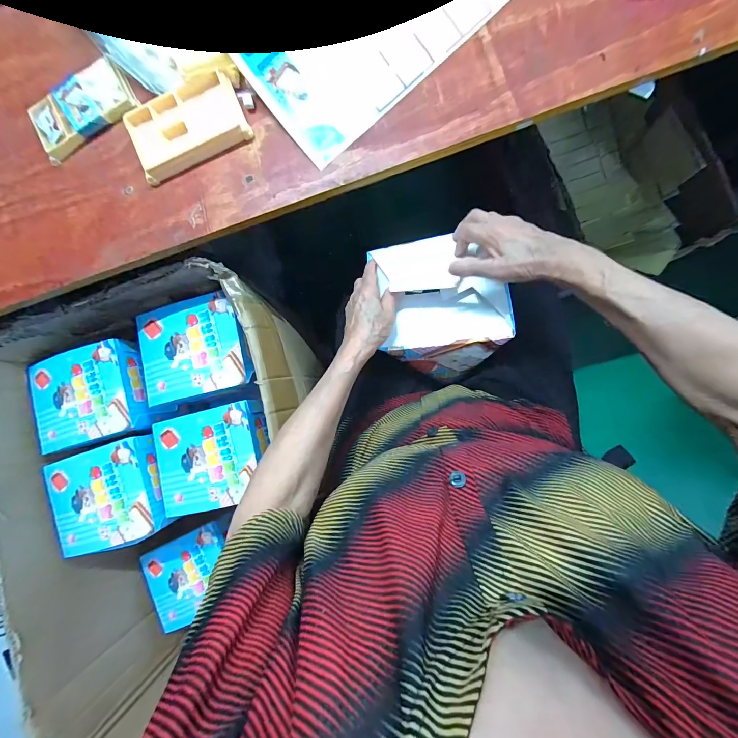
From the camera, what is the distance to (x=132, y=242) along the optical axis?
0.421 meters

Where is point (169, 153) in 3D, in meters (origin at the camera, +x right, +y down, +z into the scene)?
(-0.239, -0.258, 0.396)

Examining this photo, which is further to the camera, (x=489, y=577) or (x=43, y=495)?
(x=43, y=495)

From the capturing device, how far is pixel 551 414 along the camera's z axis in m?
0.394

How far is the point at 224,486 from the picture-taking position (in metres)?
0.478

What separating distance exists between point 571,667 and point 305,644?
126mm

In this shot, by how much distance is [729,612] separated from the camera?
14.7 cm

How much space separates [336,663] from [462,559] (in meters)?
0.092

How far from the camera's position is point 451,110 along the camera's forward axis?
365 mm

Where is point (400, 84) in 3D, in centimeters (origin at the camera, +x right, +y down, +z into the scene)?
(3.6, -32.3, 37.5)

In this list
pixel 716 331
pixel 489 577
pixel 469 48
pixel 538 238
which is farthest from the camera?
pixel 469 48

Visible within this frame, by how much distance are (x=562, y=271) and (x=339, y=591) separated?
320 millimetres

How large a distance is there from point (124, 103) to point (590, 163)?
108.4 cm

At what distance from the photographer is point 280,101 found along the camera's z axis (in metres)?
0.376

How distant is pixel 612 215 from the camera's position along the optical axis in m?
0.931

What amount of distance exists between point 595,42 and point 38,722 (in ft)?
3.484

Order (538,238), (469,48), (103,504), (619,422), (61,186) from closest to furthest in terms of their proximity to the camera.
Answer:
1. (538,238)
2. (469,48)
3. (61,186)
4. (103,504)
5. (619,422)

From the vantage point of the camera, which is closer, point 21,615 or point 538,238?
point 538,238

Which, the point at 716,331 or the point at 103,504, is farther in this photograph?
the point at 103,504

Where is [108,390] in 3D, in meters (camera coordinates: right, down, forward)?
(-0.397, 0.033, 0.504)

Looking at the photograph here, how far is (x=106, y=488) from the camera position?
0.491 m

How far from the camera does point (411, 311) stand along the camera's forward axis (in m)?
0.424

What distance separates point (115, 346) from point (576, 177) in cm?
121.7
